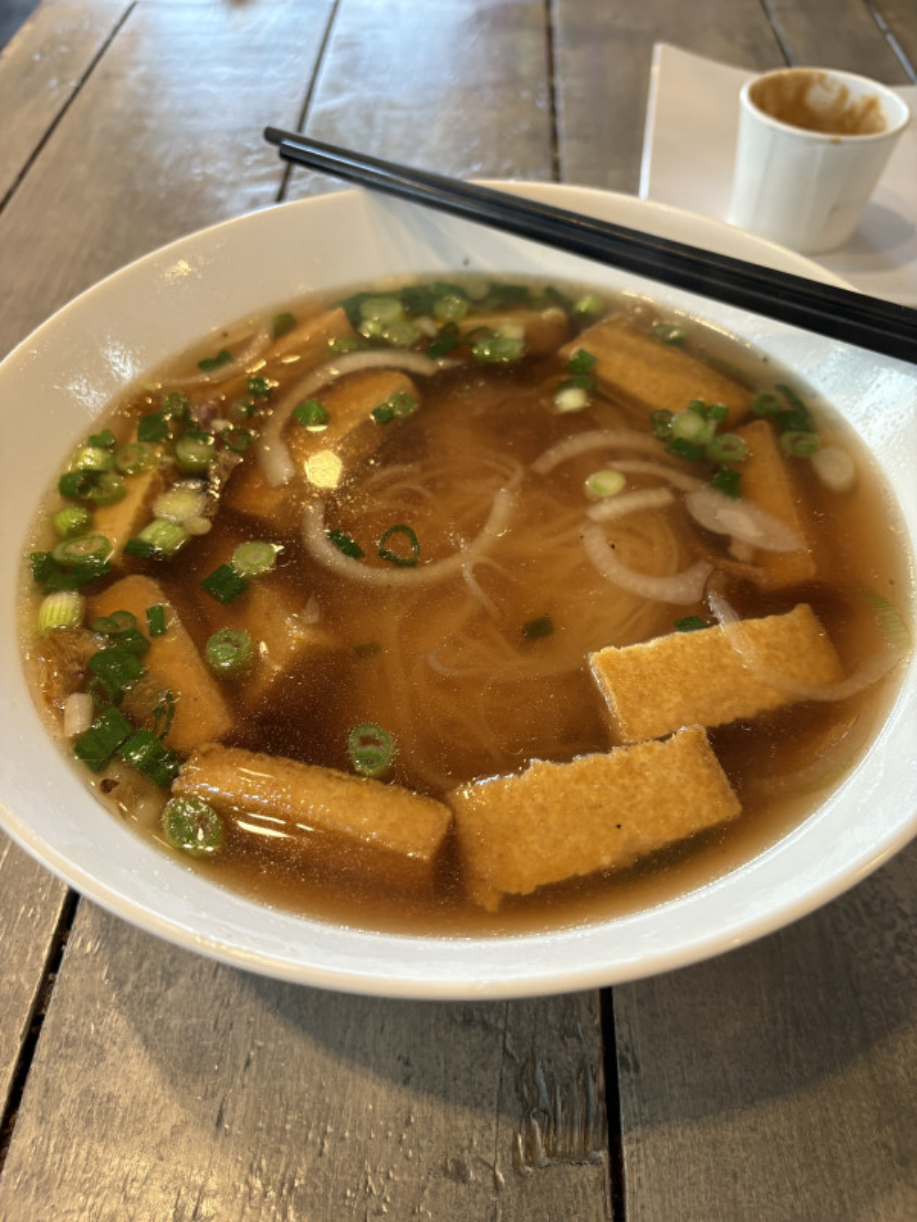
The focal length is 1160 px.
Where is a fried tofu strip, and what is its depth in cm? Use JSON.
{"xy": [587, 814], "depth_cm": 23.6}
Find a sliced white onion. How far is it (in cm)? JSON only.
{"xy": [396, 573], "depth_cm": 28.8}
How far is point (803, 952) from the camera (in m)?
0.23
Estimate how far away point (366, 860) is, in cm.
23.8
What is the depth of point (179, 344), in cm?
32.3
